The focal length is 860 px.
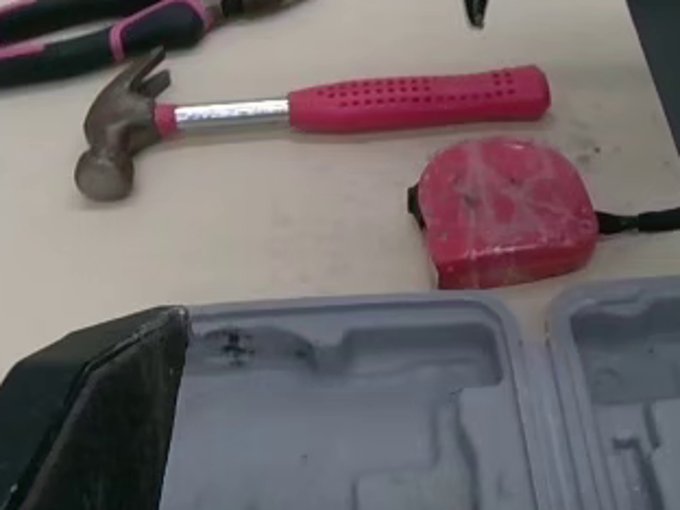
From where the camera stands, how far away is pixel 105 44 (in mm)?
365

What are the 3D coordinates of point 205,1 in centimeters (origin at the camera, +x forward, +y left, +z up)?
(37.5, 5.7, 10.9)

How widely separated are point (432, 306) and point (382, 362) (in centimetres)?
2.2

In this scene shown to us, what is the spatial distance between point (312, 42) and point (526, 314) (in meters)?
0.17

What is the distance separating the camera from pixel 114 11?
38.3 cm

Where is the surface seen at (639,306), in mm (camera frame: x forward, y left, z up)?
(243, -88, -15)

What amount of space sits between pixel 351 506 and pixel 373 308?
5.8 centimetres

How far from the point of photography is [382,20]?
1.237 ft

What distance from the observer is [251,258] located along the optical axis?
0.968 ft

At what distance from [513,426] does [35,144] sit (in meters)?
0.22

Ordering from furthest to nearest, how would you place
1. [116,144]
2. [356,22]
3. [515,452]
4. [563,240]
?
[356,22] → [116,144] → [563,240] → [515,452]

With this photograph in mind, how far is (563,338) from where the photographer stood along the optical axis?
0.24 meters

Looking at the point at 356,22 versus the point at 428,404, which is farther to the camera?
the point at 356,22

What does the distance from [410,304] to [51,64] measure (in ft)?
0.66

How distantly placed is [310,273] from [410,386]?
61mm

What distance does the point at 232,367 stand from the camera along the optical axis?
0.845 ft

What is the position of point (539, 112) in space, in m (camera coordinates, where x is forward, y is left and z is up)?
(0.321, -0.077, 0.054)

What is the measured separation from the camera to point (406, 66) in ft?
1.17

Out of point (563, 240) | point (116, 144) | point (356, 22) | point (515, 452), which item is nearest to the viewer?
point (515, 452)

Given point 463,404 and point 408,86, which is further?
point 408,86

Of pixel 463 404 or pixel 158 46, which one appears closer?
pixel 463 404

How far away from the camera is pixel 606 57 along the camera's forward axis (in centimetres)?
34.7

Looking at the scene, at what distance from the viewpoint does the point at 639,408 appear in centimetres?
22.9
